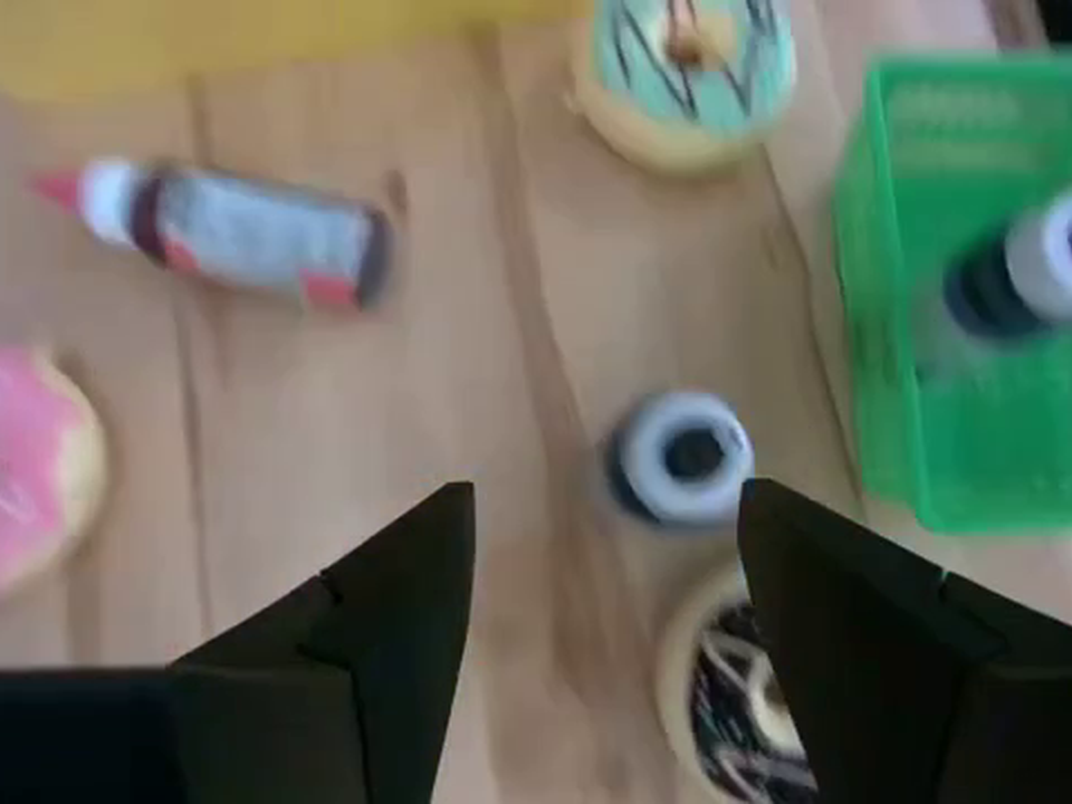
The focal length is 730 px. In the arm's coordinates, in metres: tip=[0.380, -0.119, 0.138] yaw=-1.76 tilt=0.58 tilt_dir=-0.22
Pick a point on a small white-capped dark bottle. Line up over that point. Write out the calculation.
Small white-capped dark bottle: at (682, 456)
Spot straight below the gripper: (577, 538)
Gap right in the image ≈ 0.018 m
Gap up in the image ≈ 0.017 m
Image right, in the arm's axes = (cos(yaw), sin(yaw)) = (cos(-1.76), sin(-1.76)) = (-0.188, -0.982)
Image up, in the arm's axes = (-sin(yaw), cos(yaw)) = (0.982, -0.188)
Move = gap right × image right + gap up × image up = 0.018 × (-0.188, -0.982) + 0.017 × (0.982, -0.188) = (0.013, -0.021) m
Target = tip + move = (0.380, -0.119) + (0.013, -0.021) = (0.393, -0.140) m
Distance to move = √(0.013² + (-0.021)²) = 0.025 m
Already lined up (within 0.02 m)? 0.025 ≥ 0.02, so no
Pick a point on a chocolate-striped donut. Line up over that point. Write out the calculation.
Chocolate-striped donut: at (742, 693)
Spot straight below the gripper: (577, 538)
Gap right in the image ≈ 0.049 m
Gap up in the image ≈ -0.047 m
Image right, in the arm's axes = (cos(yaw), sin(yaw)) = (cos(-1.76), sin(-1.76)) = (-0.188, -0.982)
Image up, in the arm's axes = (-sin(yaw), cos(yaw)) = (0.982, -0.188)
Move = gap right × image right + gap up × image up = 0.049 × (-0.188, -0.982) + (-0.047) × (0.982, -0.188) = (-0.055, -0.039) m
Target = tip + move = (0.380, -0.119) + (-0.055, -0.039) = (0.325, -0.158) m
Distance to move = √((-0.055)² + (-0.039)²) = 0.067 m
Already lined up (within 0.02 m)? 0.067 ≥ 0.02, so no
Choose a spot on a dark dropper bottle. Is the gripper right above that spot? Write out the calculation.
Dark dropper bottle: at (1061, 255)
Spot straight below the gripper: (577, 538)
Gap right in the image ≈ 0.116 m
Gap up in the image ≈ 0.067 m
Image right, in the arm's axes = (cos(yaw), sin(yaw)) = (cos(-1.76), sin(-1.76)) = (-0.188, -0.982)
Image up, in the arm's axes = (-sin(yaw), cos(yaw)) = (0.982, -0.188)
Move = gap right × image right + gap up × image up = 0.116 × (-0.188, -0.982) + 0.067 × (0.982, -0.188) = (0.044, -0.127) m
Target = tip + move = (0.380, -0.119) + (0.044, -0.127) = (0.424, -0.246) m
Distance to move = √(0.044² + (-0.127)²) = 0.134 m
Lined up (within 0.02 m)? 0.134 ≥ 0.02, so no
